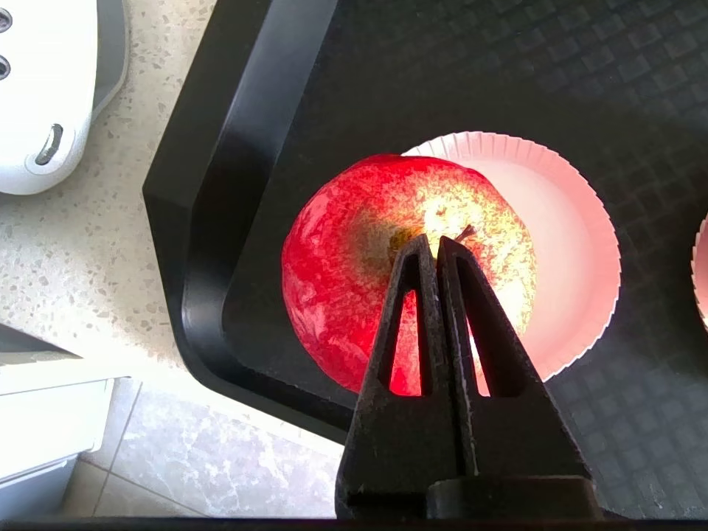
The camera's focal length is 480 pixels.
- Tell which is farther away: the spot at x=167, y=450 or the spot at x=665, y=21.
= spot at x=167, y=450
- Tell which is farther away: the spot at x=405, y=29 or the spot at x=551, y=226.
= spot at x=405, y=29
- depth of the spot at x=592, y=313
I need it in millimeters. Number only.
= 189
- dist the spot at x=551, y=226 to the spot at x=665, y=21? I need it in millimeters. Number only.
= 113
- Depth reading at the spot at x=26, y=46? I need it in millimeters. Number only.
= 211
- Can you tell if the spot at x=37, y=68 is more than 87mm away from the camera? Answer yes or no.
= Yes
- How far apart, point to point, are the spot at x=592, y=313 and the spot at x=405, y=29? I need it in millimeters. Number only.
= 161
